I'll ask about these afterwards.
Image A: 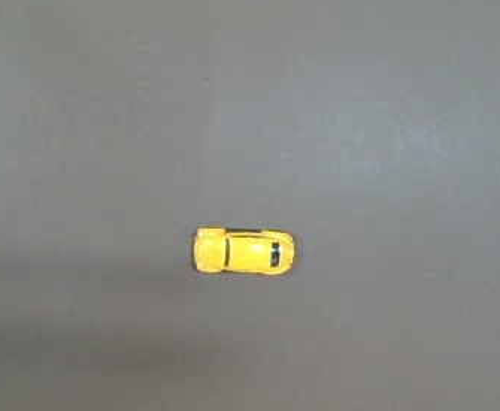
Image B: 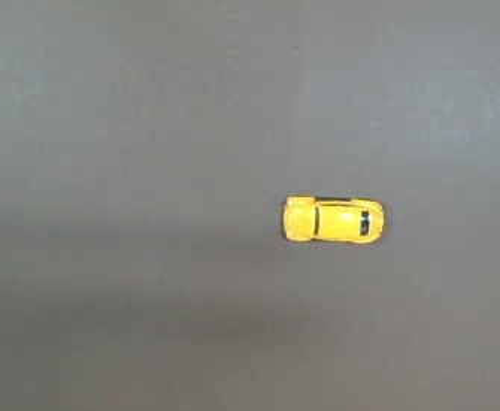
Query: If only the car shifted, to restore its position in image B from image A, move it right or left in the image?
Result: right
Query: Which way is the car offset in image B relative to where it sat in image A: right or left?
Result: right
